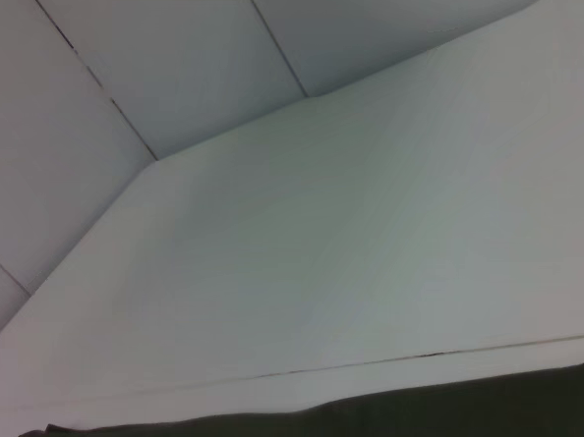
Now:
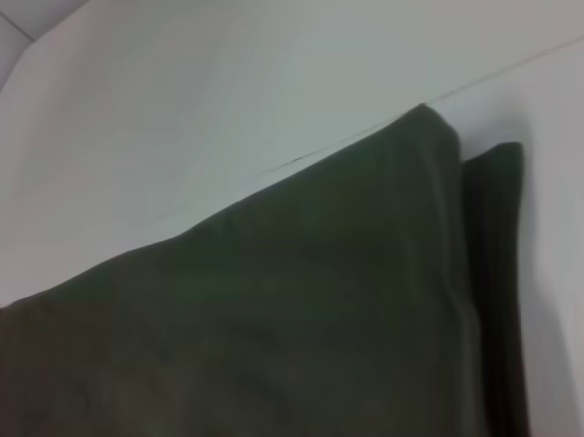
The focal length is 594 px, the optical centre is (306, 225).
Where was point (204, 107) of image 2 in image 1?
[328, 267]
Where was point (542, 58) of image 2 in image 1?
out of view
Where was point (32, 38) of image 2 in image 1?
[157, 157]
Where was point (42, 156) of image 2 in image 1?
[150, 275]
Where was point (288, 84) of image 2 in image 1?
[426, 267]
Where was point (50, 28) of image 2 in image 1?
[175, 151]
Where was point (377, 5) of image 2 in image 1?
[531, 209]
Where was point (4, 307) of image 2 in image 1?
[84, 431]
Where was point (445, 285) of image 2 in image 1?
out of view
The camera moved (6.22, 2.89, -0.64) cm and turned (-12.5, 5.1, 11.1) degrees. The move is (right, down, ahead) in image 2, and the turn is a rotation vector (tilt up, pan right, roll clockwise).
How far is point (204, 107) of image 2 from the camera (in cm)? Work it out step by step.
Match in image 1: (328, 267)
Lens distortion: small
Without the rotation = (328, 267) rotated by (12.5, -5.1, -11.1) degrees = (270, 137)
Parallax in x = 270 - 204 = 66 px
Pixels from centre = 270 - 306 = -36 px
Depth = (focal length · move right - pixels from centre · move ahead) / parallax = (594 · 6.22 - (-36) · (-0.64)) / 66 = (3694.68 - 23.04) / 66 = 3671.64 / 66 = 55.6 cm
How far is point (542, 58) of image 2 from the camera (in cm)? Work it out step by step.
Match in image 1: out of view, so can't triangulate
Depth ≈ 33.0 cm
